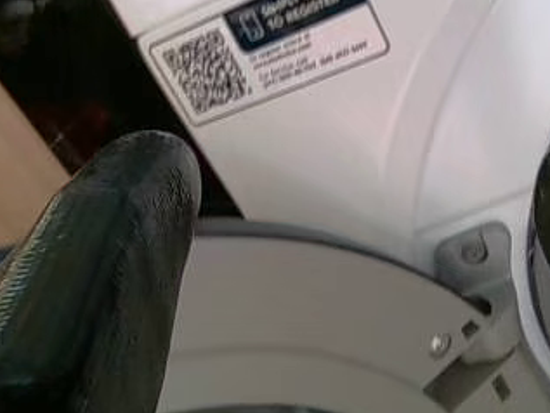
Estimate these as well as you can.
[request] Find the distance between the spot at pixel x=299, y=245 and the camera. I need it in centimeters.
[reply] From where the picture was taken, the spot at pixel x=299, y=245 is about 30.3 cm away.
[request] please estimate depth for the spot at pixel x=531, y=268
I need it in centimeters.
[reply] From the lens, the spot at pixel x=531, y=268 is about 36.5 cm away.
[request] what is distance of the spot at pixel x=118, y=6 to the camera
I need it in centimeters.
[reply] The estimated depth of the spot at pixel x=118, y=6 from the camera is 32.7 cm.
